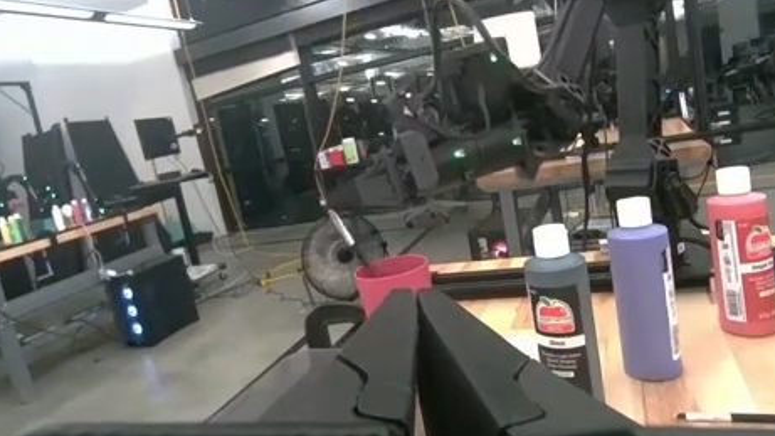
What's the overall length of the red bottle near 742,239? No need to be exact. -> 6 inches
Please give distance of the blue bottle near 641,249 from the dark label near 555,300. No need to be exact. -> 4 inches
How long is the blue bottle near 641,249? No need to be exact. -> 6 inches
